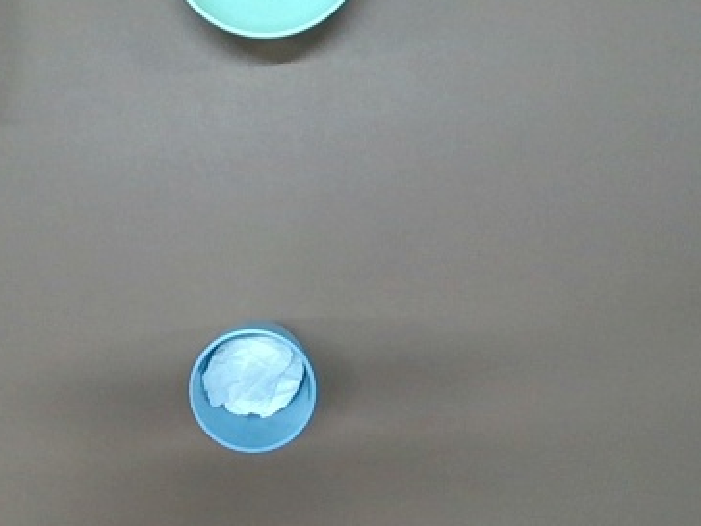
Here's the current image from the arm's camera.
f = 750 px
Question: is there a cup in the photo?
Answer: yes, there is

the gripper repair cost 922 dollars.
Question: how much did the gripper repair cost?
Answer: the gripper repair cost 922 dollars.

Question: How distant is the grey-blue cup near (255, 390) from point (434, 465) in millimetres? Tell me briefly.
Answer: roughly 157 millimeters

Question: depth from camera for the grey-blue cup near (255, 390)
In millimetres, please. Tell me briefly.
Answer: 521 millimeters.

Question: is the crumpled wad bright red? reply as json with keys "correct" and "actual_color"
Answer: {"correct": false, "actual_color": "white"}

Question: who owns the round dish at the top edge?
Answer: i can't tell who owns it from the photo.

